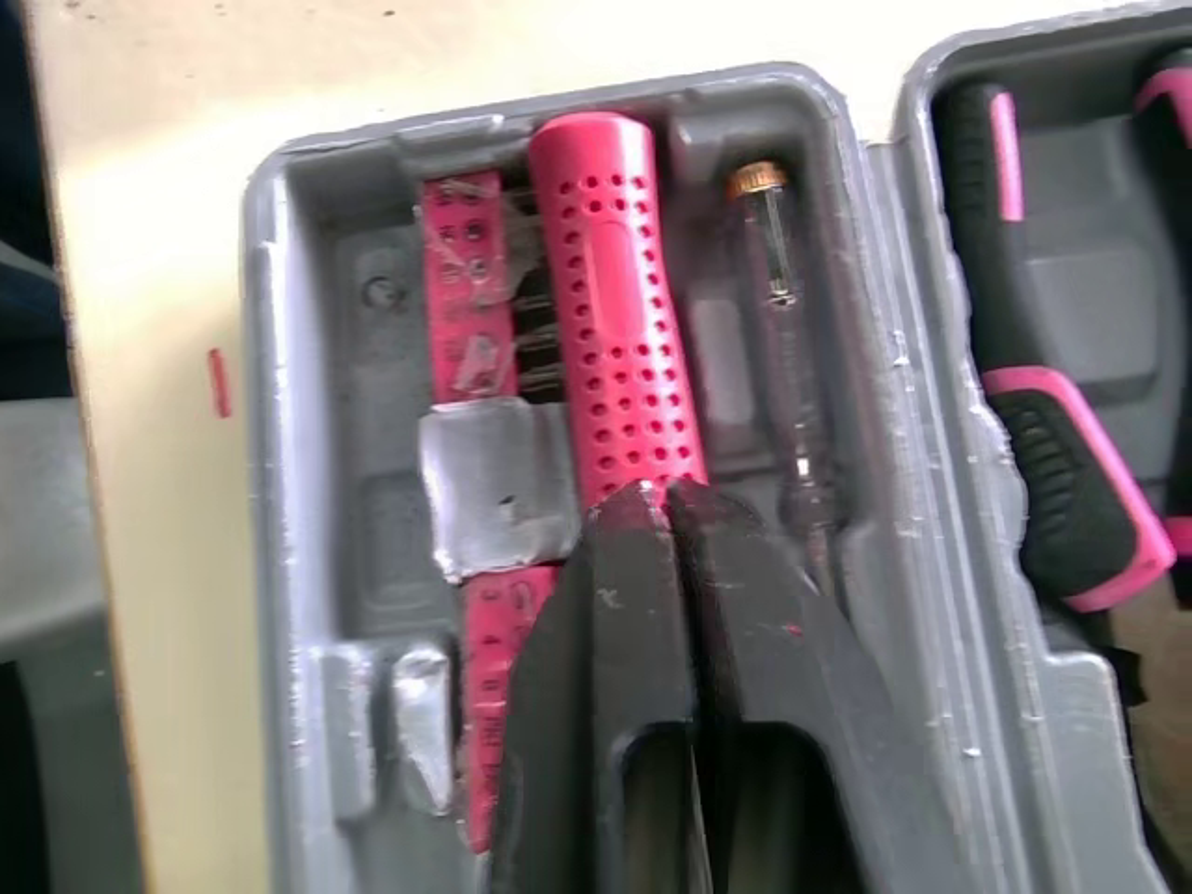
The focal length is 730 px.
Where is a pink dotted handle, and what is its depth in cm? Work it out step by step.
Position in the image: (613, 300)
Edges: (556, 315), (668, 297)
Apparent span = sqrt((668 - 556)^2 + (315 - 297)^2) = 113 px
Real span ≈ 1.9 cm
Depth = focal length * real span / apparent span = 730 * 1.9 / 113 = 12.3 cm
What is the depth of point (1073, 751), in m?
0.114
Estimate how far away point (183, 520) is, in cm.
15.0
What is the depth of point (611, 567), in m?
0.072
